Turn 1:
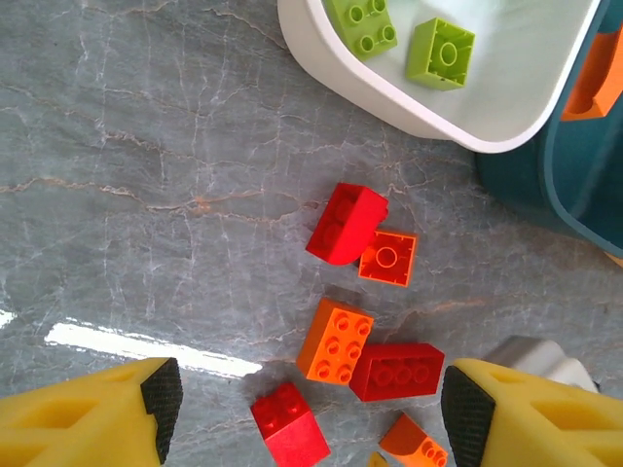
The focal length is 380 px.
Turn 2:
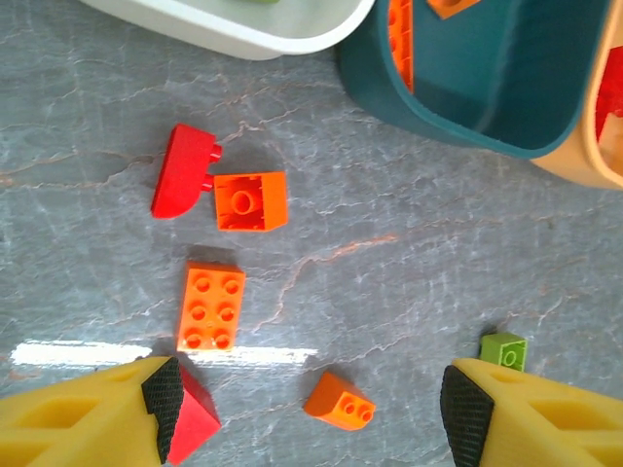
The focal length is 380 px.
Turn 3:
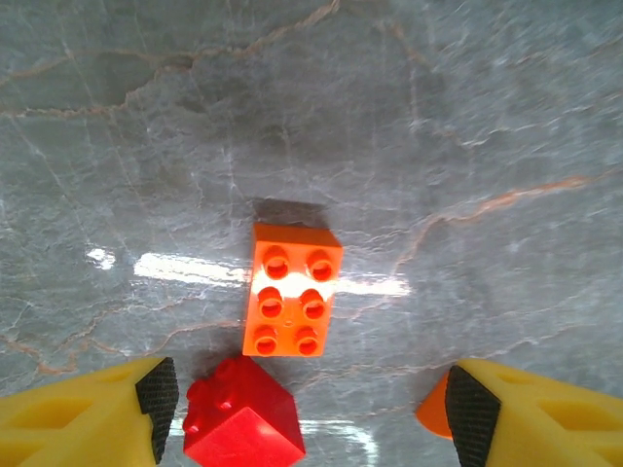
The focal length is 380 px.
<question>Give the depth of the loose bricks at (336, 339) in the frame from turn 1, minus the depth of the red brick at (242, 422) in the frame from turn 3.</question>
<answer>95 mm</answer>
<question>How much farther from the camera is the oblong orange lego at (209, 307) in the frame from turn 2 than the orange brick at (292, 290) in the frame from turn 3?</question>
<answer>74 mm</answer>
